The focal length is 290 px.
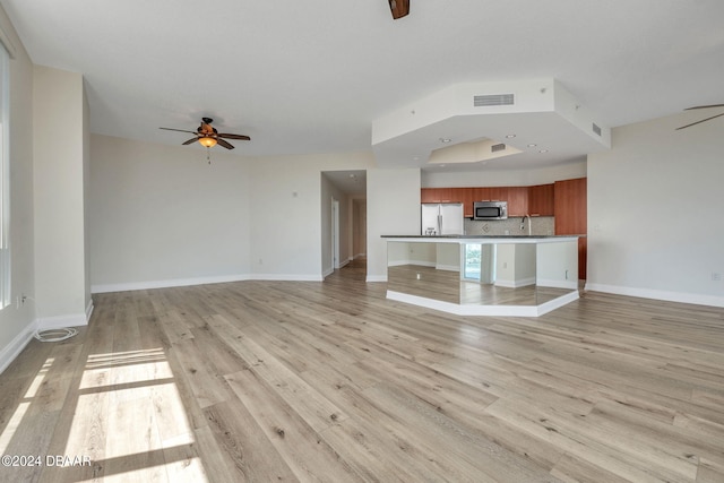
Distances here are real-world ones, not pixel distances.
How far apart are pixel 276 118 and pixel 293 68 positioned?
5.06 ft

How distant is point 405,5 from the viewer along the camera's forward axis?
6.69 ft

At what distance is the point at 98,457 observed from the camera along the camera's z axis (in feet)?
4.58

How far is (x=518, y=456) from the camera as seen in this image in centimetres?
140

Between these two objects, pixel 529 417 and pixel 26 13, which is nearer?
pixel 529 417

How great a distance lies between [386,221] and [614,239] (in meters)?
4.33

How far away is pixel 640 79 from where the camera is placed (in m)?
3.54

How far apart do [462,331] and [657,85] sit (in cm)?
396

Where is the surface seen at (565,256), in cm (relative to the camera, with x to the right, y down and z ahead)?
(320, 23, 463)

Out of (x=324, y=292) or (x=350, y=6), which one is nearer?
(x=350, y=6)

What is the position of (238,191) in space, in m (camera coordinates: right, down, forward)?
(-2.91, -1.17, 6.90)

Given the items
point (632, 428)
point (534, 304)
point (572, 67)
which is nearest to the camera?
point (632, 428)

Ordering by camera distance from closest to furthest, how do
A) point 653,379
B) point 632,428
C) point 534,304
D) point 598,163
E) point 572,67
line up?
1. point 632,428
2. point 653,379
3. point 572,67
4. point 534,304
5. point 598,163

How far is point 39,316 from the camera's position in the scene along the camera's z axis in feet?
10.7

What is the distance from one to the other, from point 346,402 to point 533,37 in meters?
3.52

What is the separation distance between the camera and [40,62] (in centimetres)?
324

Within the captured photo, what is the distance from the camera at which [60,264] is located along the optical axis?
3.38 metres

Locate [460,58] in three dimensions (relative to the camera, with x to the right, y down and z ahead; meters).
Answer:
(1.04, -1.92, 3.08)

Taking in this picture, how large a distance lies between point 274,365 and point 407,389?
1100mm

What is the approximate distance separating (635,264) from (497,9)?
5.07 meters

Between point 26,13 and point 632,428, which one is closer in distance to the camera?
point 632,428

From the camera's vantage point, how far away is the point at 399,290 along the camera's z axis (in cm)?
483

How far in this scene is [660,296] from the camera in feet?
15.9
